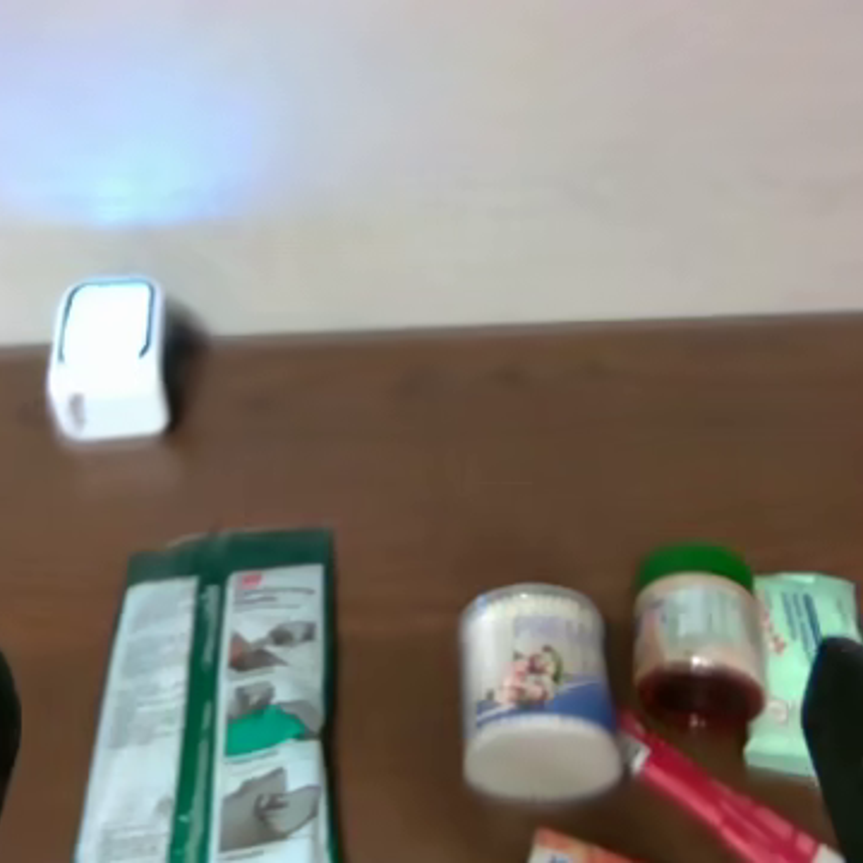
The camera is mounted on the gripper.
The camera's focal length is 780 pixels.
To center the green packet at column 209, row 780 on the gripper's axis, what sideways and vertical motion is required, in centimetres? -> 9.8 cm left, 25.6 cm down.
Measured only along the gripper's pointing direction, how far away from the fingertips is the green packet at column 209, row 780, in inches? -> 8.4 in.
